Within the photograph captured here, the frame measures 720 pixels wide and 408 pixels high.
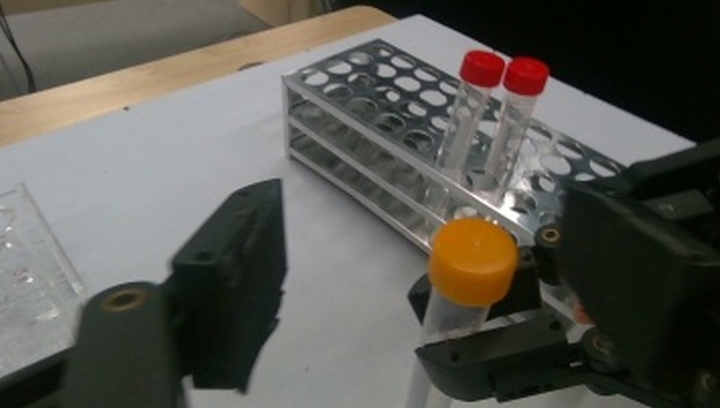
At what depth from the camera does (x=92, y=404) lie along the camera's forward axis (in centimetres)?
4.9

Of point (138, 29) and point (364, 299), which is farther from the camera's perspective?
point (138, 29)

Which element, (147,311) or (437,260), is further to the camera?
(437,260)

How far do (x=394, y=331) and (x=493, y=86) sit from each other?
0.145m

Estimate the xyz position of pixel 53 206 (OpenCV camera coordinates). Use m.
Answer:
(-0.205, 0.001, 0.301)

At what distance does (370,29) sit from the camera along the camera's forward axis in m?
0.588

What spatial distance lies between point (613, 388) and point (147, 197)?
299mm

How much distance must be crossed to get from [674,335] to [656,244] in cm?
1.5

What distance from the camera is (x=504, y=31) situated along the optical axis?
113.0cm

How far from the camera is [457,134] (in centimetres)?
23.8

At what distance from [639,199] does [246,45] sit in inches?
19.16

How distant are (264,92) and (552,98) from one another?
0.304 meters

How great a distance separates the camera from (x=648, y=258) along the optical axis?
0.233 feet

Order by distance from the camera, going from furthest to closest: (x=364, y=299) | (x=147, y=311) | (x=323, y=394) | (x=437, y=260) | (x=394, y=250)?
1. (x=394, y=250)
2. (x=364, y=299)
3. (x=323, y=394)
4. (x=437, y=260)
5. (x=147, y=311)

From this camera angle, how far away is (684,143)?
1.388 ft

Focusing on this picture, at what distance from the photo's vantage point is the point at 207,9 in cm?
212.4

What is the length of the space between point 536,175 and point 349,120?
118 mm

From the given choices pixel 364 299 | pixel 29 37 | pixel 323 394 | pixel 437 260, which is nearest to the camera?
pixel 437 260

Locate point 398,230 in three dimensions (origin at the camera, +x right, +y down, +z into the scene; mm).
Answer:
(28, 19, 311)

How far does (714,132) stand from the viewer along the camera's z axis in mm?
848

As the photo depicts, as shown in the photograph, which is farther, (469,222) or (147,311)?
(469,222)

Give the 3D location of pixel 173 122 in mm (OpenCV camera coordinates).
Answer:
(-157, -68, 376)

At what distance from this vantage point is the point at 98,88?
17.24 inches
